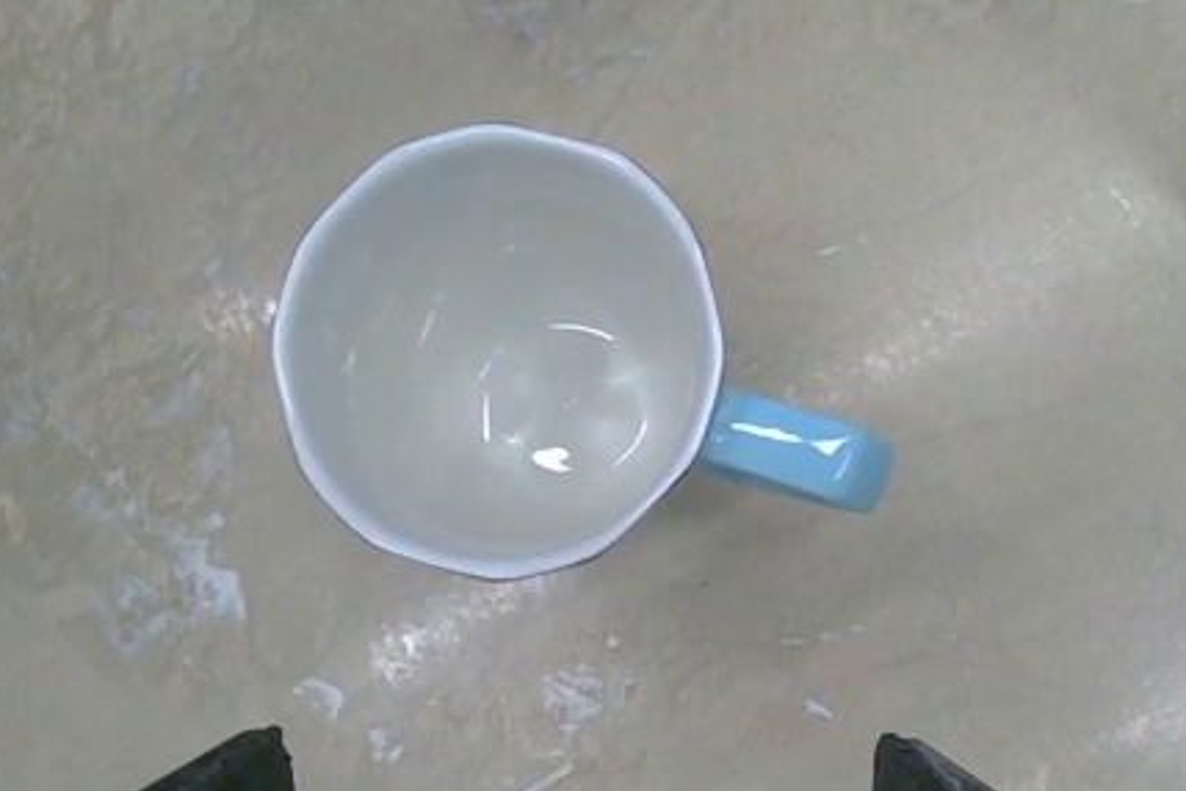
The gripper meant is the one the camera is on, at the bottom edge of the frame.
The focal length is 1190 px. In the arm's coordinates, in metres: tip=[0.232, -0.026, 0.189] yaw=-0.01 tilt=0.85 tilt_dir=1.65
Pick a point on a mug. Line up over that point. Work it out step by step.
Mug: at (499, 324)
Going straight down, the gripper lands at: (668, 654)
Offset right in the image ~ -0.041 m
Offset up in the image ~ 0.084 m
Image right, in the arm's axes = (cos(yaw), sin(yaw)) = (cos(-0.01), sin(-0.01)) = (1.000, -0.010)
Image up, in the arm's axes = (-sin(yaw), cos(yaw)) = (0.010, 1.000)
Move = offset right * image right + offset up * image up = -0.041 * (1.000, -0.010) + 0.084 * (0.010, 1.000) = (-0.040, 0.084) m
New position = tip + move = (0.232, -0.026) + (-0.040, 0.084) = (0.192, 0.058) m
Length of the move = sqrt((-0.040)**2 + 0.084**2) = 0.093 m
Lined up before moving (within 0.02 m)? 0.093 >= 0.02, so no
